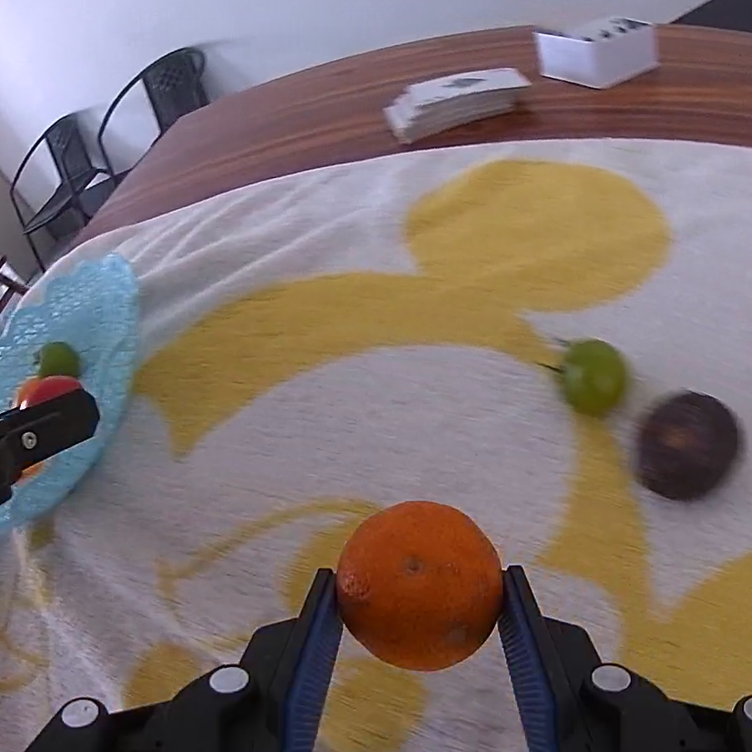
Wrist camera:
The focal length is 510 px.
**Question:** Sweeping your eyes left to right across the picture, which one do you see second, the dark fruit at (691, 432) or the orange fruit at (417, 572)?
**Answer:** the dark fruit

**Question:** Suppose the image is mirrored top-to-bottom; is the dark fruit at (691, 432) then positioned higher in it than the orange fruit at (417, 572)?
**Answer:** no

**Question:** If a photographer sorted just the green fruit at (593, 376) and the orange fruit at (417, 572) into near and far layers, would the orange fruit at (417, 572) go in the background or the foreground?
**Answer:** the foreground

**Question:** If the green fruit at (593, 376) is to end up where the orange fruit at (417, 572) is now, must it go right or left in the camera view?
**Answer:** left

